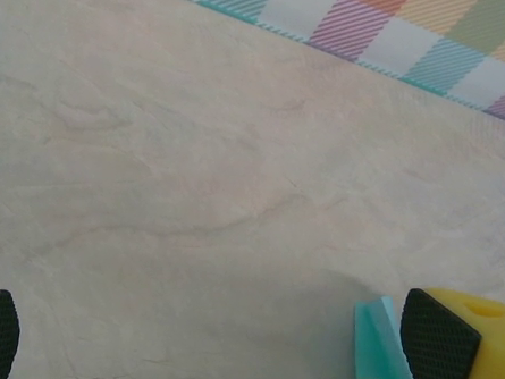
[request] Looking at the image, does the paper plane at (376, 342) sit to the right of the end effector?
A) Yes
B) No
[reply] A
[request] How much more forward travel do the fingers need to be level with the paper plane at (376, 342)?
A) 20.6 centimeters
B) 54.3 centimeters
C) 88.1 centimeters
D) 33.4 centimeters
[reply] A
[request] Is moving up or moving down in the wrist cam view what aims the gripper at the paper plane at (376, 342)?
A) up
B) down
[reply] B
